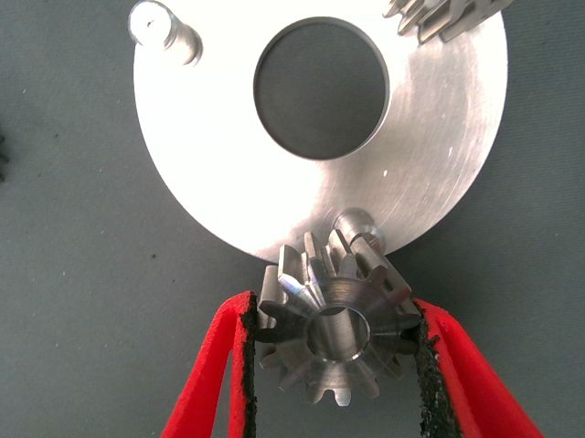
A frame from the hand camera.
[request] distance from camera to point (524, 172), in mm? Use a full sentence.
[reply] The estimated depth of point (524, 172) from the camera is 142 millimeters.
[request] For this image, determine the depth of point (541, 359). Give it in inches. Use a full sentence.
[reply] The range from the camera to point (541, 359) is 6.4 inches.
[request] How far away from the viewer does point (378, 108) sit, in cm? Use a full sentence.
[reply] The estimated depth of point (378, 108) from the camera is 13.1 centimeters.
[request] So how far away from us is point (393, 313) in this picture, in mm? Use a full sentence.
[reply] Point (393, 313) has a depth from the camera of 85 millimeters.
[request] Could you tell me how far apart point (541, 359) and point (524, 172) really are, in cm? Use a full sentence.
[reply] Measured in 3D, the distance from point (541, 359) to point (524, 172) is 8.9 centimeters.
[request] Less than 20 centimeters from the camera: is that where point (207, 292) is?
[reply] Yes
